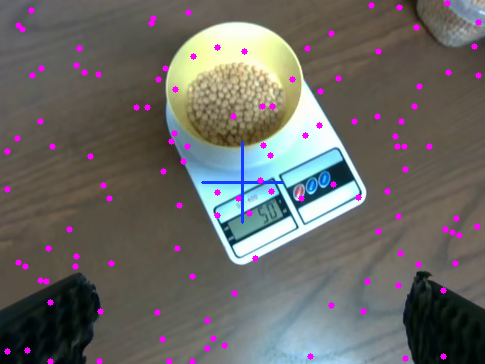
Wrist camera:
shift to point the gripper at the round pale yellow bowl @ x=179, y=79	Left 6.9 cm, then up 2.4 cm
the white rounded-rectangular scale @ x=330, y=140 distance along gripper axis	25.0 cm
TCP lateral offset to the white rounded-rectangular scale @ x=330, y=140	Right 7.8 cm
